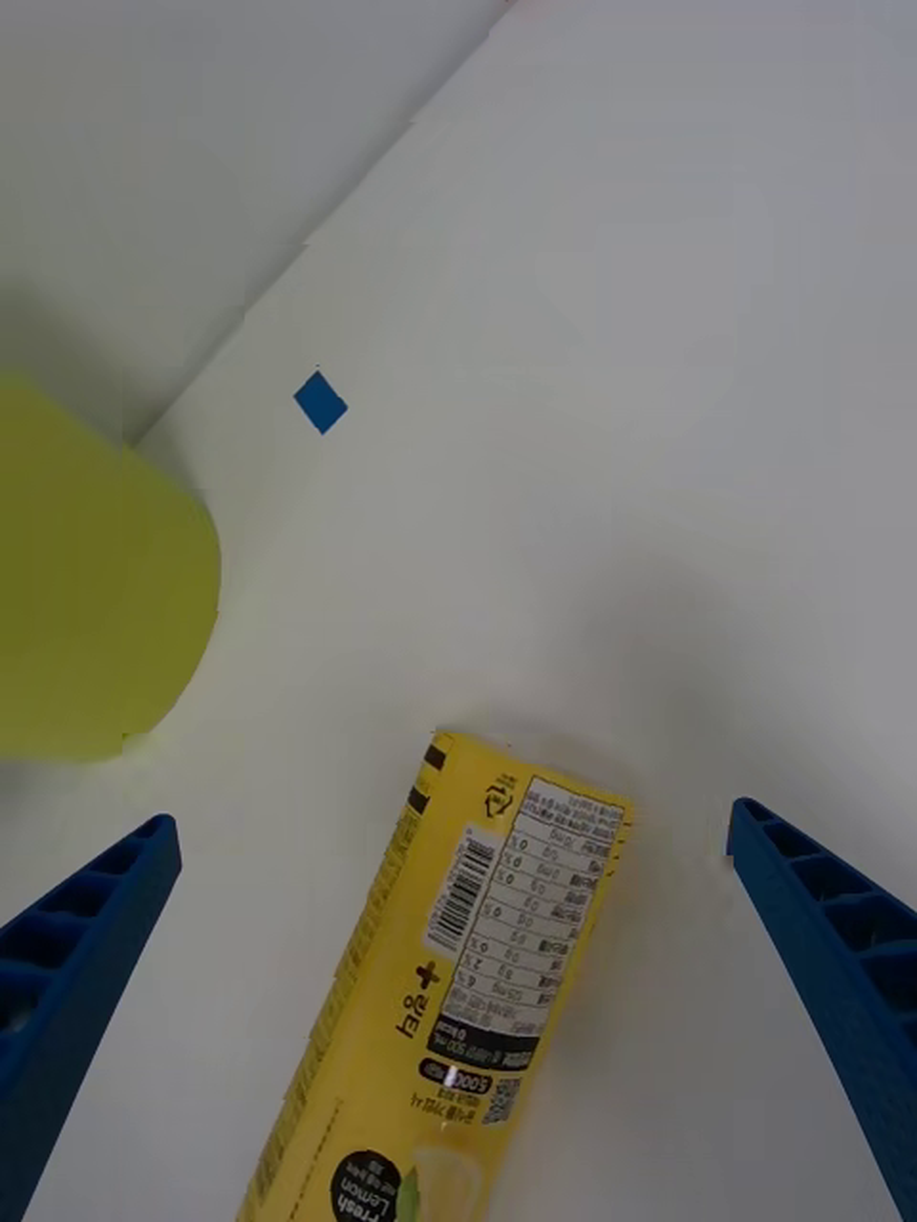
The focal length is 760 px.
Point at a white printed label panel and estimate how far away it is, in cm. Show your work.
Position in the image: (533, 888)
Opposite edges: (472, 1063), (574, 794)
Apparent size = √((574 - 472)² + (1063 - 794)²) = 288 px
Physical size ≈ 7.2 cm
Distance = focal length · physical size / apparent size = 760 · 7.2 / 288 = 19.0 cm
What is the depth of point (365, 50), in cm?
38.9
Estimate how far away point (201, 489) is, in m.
0.403
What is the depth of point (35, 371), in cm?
40.2
